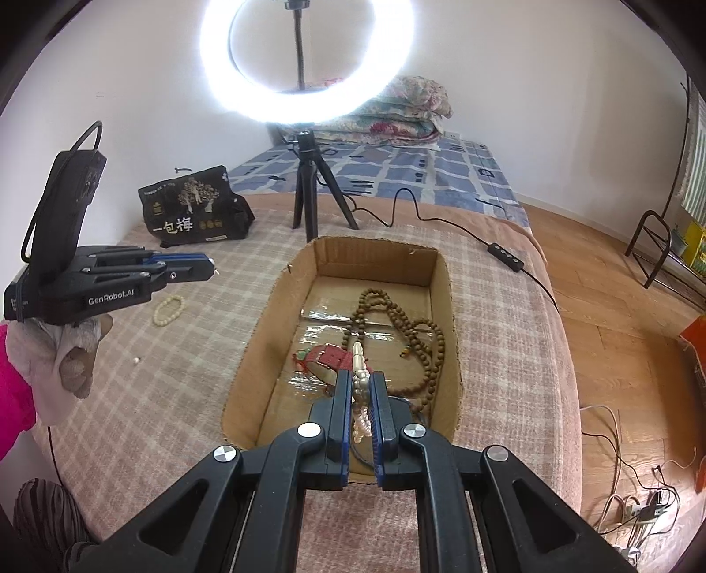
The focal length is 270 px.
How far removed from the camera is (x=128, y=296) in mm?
122

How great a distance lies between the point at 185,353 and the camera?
0.293 m

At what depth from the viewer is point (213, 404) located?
0.249m

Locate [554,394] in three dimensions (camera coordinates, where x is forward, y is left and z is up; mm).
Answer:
(233, -225, -100)

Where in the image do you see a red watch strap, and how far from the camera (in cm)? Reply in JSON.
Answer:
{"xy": [328, 357], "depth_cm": 21.6}

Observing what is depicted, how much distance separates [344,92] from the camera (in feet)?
0.826

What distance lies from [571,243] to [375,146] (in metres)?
1.127

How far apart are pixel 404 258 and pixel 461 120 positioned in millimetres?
1397

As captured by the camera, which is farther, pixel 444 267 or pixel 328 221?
pixel 328 221

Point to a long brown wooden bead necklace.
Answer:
[397,321]

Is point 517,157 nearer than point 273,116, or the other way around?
point 273,116

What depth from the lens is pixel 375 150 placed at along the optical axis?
3.039 feet

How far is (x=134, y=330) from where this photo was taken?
1.046ft

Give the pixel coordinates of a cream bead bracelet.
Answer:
(169,309)

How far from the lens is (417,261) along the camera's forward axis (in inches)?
13.04

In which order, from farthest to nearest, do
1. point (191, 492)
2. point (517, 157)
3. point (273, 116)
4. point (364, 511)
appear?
point (517, 157), point (273, 116), point (364, 511), point (191, 492)

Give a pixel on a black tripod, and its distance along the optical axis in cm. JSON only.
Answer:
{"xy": [308, 194], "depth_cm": 36.4}

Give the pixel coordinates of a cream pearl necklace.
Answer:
(360,388)

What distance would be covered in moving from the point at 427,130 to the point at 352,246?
35.33 inches

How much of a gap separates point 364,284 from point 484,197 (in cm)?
50.3

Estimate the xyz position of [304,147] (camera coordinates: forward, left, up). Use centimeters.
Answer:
(33.1, 7.1, 22.3)

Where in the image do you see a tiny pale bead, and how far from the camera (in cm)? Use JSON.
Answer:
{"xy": [136, 359], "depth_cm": 28.1}

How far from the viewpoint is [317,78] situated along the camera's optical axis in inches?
45.42
